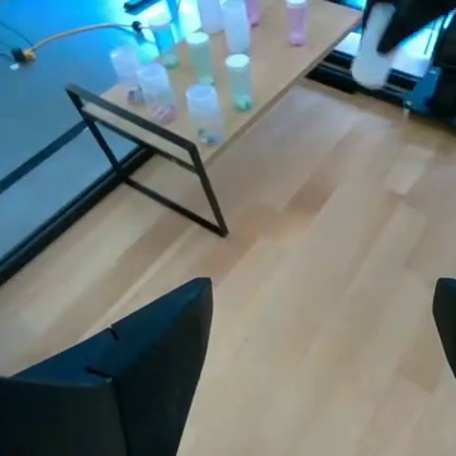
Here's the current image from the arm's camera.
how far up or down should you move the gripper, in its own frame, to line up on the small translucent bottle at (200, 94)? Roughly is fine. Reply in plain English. For the arm to point straight at the small translucent bottle at (200, 94), its up/down shift in the tool frame is 4 centimetres up.
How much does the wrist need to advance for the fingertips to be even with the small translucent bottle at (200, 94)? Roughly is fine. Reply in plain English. The forward distance from the fingertips along the tool axis to the small translucent bottle at (200, 94) is 36 centimetres.
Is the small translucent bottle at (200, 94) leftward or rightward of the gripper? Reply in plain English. The small translucent bottle at (200, 94) is positioned to the gripper's left.
